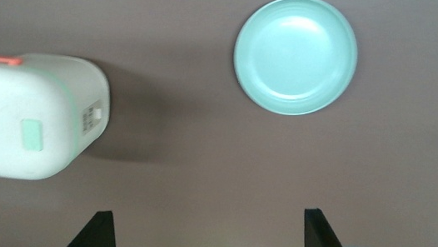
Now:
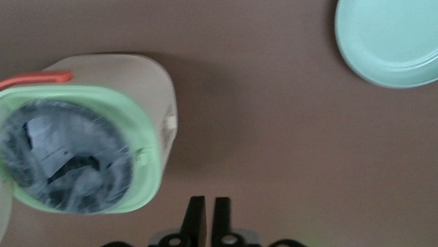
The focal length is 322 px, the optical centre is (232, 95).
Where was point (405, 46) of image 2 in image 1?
[290, 82]
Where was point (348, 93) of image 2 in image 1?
[247, 115]
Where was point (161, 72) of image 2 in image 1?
[99, 75]
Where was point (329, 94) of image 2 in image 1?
[232, 113]
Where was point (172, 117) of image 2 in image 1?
[99, 109]
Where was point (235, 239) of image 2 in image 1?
on the gripper
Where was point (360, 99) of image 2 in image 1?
[257, 121]
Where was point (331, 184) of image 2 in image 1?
[232, 193]
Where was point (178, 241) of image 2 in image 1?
on the gripper
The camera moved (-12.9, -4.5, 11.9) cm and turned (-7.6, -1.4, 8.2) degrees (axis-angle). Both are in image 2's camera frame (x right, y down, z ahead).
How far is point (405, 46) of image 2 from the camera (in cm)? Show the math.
Same point in image 1: (290, 82)
Lens distortion: small
With the camera's turn undone = (290, 82) rotated by (7.6, 1.4, -8.2) degrees = (294, 30)
Shift in x = 294 - 405 = -111 px
Pixels from centre = 294 - 232 = 62 px
Depth = (focal length * move right - pixels from centre * move ahead) / shift = (322 * (-12.9) - 62 * 11.9) / (-111) = (-4153.8 - 737.8) / (-111) = -4891.6 / (-111) = 44.1 cm
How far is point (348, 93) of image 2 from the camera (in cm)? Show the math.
Same point in image 1: (247, 115)
Lens distortion: small
With the camera's turn undone = (247, 115) rotated by (7.6, 1.4, -8.2) degrees = (255, 69)
Shift in x = 255 - 348 = -93 px
Pixels from centre = 255 - 232 = 23 px
Depth = (focal length * move right - pixels from centre * move ahead) / shift = (322 * (-12.9) - 23 * 11.9) / (-93) = (-4153.8 - 273.7) / (-93) = -4427.5 / (-93) = 47.6 cm
